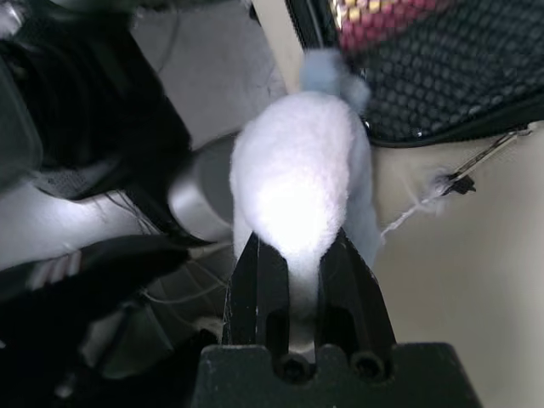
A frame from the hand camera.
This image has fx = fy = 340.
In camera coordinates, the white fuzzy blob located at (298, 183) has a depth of ten centimetres.
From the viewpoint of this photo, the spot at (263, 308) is eight centimetres away.
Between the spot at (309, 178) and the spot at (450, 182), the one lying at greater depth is the spot at (450, 182).
